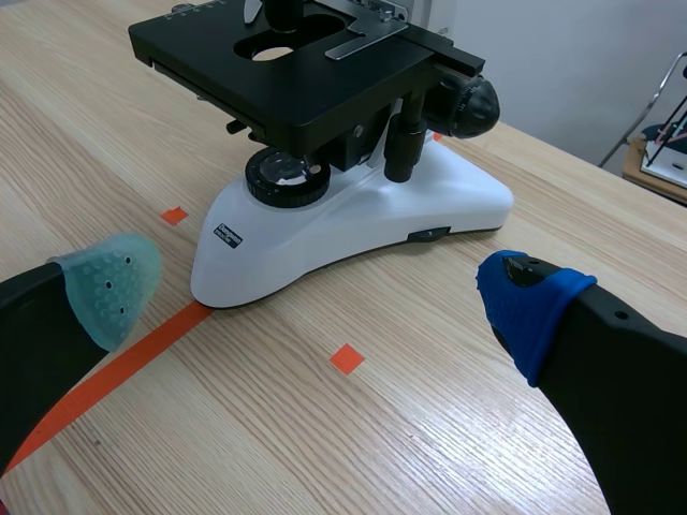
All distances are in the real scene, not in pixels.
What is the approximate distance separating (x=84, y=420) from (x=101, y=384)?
0.025m

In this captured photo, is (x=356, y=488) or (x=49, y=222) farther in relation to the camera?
(x=49, y=222)

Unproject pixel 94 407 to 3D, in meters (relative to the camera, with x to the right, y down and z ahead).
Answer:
(-0.174, 0.103, 0.282)

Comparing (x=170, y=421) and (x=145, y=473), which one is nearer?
(x=145, y=473)

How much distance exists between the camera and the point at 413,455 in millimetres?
281

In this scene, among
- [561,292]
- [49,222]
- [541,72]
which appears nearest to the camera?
[561,292]

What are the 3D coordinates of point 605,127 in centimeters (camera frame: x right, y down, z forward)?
(78.5, -39.4, 127.5)

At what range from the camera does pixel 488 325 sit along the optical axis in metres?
0.351

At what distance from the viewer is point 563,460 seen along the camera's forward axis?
286 mm

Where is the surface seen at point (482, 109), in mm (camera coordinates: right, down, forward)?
(99, -109, 314)

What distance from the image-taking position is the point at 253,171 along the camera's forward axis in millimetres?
319

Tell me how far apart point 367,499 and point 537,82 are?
1.355m

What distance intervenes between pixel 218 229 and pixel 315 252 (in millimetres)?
76

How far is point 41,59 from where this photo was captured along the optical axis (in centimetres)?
55.5

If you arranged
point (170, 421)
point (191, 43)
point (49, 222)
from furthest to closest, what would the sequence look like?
point (49, 222), point (170, 421), point (191, 43)

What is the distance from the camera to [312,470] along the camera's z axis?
0.270 m

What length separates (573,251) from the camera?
1.355 feet

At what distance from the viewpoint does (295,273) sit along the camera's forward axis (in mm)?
335

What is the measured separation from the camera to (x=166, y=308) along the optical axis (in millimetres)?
335

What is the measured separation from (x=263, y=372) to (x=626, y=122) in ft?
4.500

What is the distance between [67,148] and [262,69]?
1.139 feet

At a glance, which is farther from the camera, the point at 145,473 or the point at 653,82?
the point at 653,82

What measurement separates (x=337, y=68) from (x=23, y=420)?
204mm
